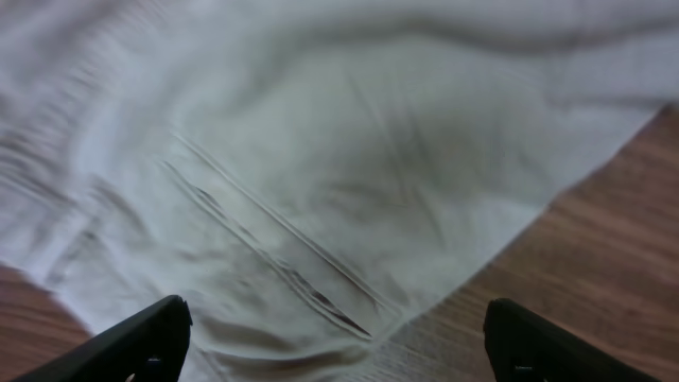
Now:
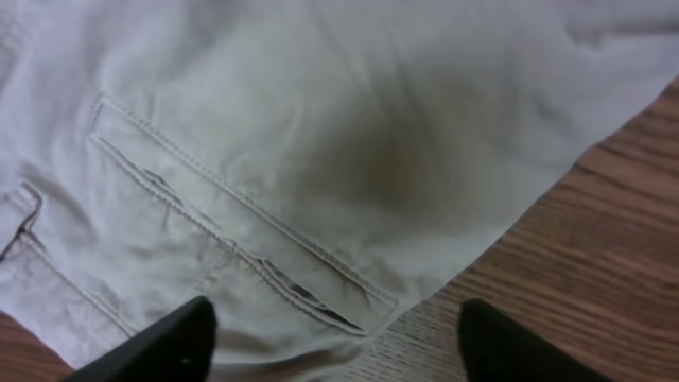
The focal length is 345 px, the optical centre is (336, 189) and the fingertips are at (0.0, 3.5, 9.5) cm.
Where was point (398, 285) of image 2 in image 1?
[402, 298]
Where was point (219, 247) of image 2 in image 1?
[253, 257]
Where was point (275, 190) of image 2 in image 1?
[305, 212]
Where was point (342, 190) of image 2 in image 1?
[360, 215]
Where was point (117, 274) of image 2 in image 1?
[165, 275]
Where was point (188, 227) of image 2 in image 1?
[228, 238]
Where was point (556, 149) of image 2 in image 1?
[533, 189]
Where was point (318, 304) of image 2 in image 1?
[334, 309]
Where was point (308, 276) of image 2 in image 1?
[327, 285]
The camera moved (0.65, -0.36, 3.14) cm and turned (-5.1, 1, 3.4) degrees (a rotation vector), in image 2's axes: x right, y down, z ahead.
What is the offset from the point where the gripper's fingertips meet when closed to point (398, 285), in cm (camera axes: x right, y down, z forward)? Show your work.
Match in image 1: (402, 298)
Lens distortion: small
Corrected for the turn = (402, 298) rotated by (5.1, -1, -3.4) degrees = (400, 261)
Disparity in y = 261 - 285 = -24 px
Pixels from centre = 261 - 189 = 72 px
Depth = (focal length * move down - pixels from centre * move ahead) / disparity = (345 * (-0.36) - 72 * 3.14) / (-24) = (-124.2 - 226.08) / (-24) = -350.28 / (-24) = 14.6 cm
Right of the camera = (x - centre x) * depth / focal length = (398 - 336) * 14.6 / 345 = 2.6 cm
Down from the camera = (y - centre y) * depth / focal length = (285 - 189) * 14.6 / 345 = 4.1 cm
Offset = (right, down, depth) - fingertips = (2.6, 4.1, 14.6) - (0.0, 3.5, 9.5) = (2.6, 0.6, 5.1) cm
Between the fingers? no
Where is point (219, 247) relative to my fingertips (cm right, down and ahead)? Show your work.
Match in image 1: (253, 257)
Lens distortion: small
Corrected for the turn = (253, 257) rotated by (5.1, -1, -3.4) degrees = (251, 231)
Disparity in x = 251 - 219 = 32 px
Pixels from centre = 251 - 336 = -85 px
Depth = (focal length * move right - pixels from centre * move ahead) / disparity = (345 * 0.65 - (-85) * 3.14) / 32 = (224.25 - (-266.9)) / 32 = 491.15 / 32 = 15.3 cm
Right of the camera = (x - centre x) * depth / focal length = (219 - 336) * 15.3 / 345 = -5.2 cm
Down from the camera = (y - centre y) * depth / focal length = (247 - 189) * 15.3 / 345 = 2.6 cm
Offset = (right, down, depth) - fingertips = (-5.2, 2.6, 15.3) - (0.0, 3.5, 9.5) = (-5.2, -0.9, 5.8) cm
Between the fingers? no
